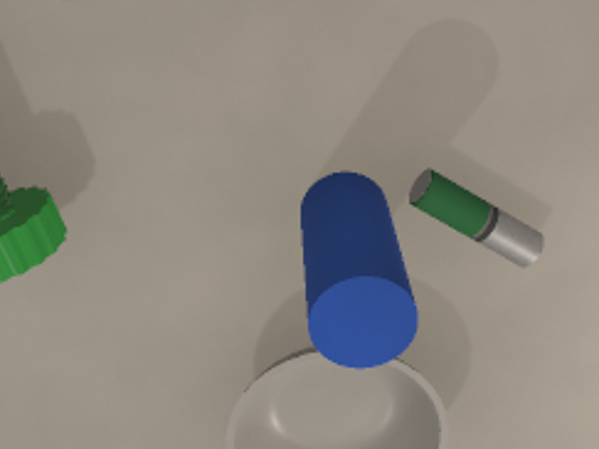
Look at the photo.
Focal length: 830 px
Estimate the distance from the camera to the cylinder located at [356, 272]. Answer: Approximately 23.5 centimeters.
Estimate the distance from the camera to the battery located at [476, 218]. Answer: Approximately 28.8 centimeters.
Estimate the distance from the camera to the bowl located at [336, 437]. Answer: Approximately 34.6 centimeters.
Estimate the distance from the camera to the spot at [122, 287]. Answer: Approximately 31.3 centimeters.
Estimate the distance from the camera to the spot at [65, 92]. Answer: Approximately 27.6 centimeters.
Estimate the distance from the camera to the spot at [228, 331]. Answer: Approximately 32.4 centimeters.
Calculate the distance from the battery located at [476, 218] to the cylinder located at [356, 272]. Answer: I get 7.2 centimeters.
